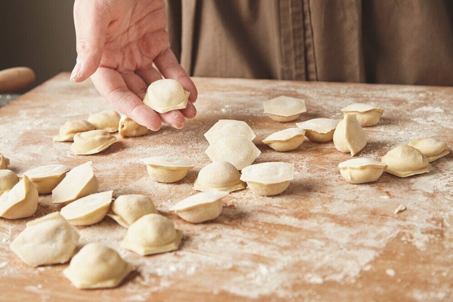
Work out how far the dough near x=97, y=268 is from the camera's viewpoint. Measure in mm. about 394 millimeters
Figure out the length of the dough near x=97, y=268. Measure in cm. about 4.0 centimeters
